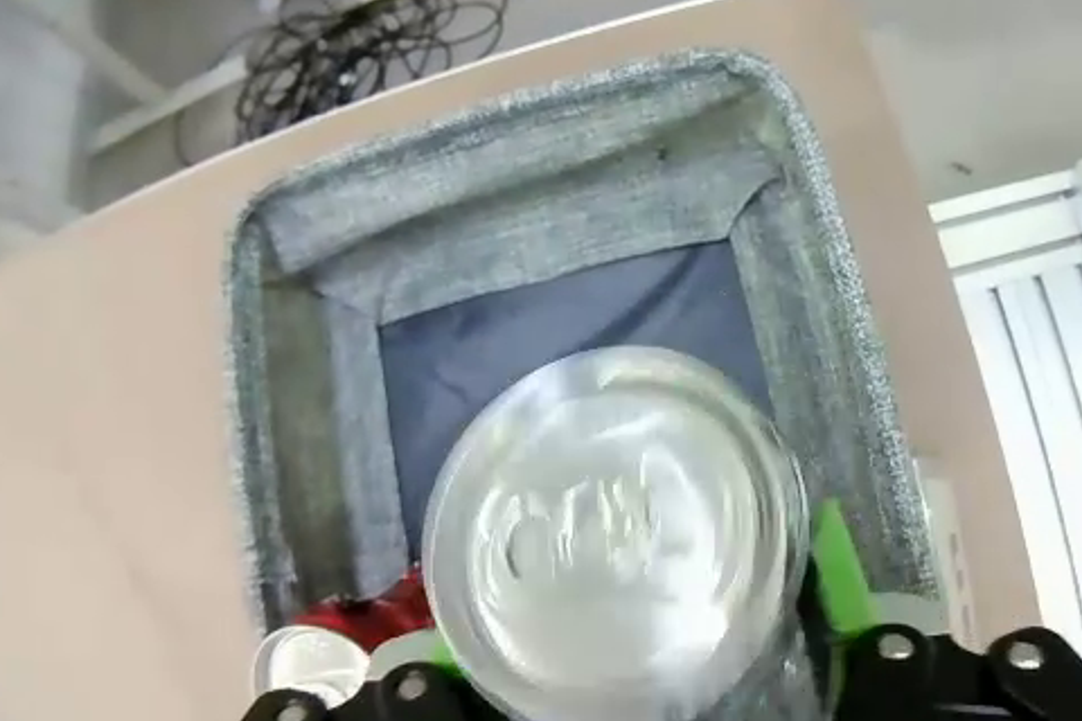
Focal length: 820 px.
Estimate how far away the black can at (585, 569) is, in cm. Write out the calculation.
Actual span: about 5.3 cm
Endpoints: (458, 664), (773, 430)
Apparent span = sqrt((773 - 458)^2 + (664 - 430)^2) = 392 px
Depth = focal length * actual span / apparent span = 820 * 5.3 / 392 = 11.1 cm
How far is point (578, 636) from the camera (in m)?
0.097
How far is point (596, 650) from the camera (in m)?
0.096
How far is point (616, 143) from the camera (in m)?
0.305
